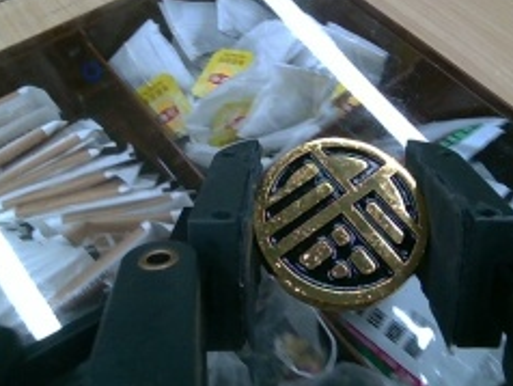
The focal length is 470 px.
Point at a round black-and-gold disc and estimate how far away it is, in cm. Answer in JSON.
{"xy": [341, 231], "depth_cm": 8.9}
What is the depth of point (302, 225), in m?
0.090
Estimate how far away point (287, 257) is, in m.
0.087
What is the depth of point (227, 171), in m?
0.091
